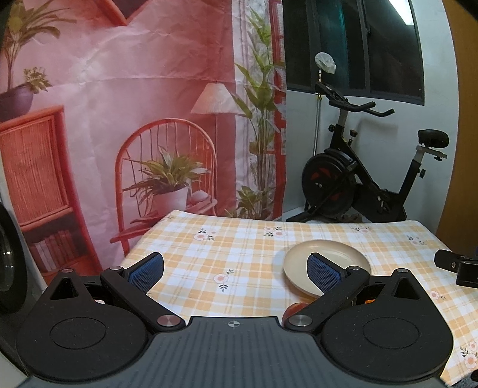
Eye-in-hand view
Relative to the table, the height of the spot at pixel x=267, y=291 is 0.0cm.
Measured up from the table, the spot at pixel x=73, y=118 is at 35.6cm.
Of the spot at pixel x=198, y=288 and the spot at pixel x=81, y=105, the spot at pixel x=81, y=105 is higher.
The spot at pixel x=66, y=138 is 30.5cm above the table.
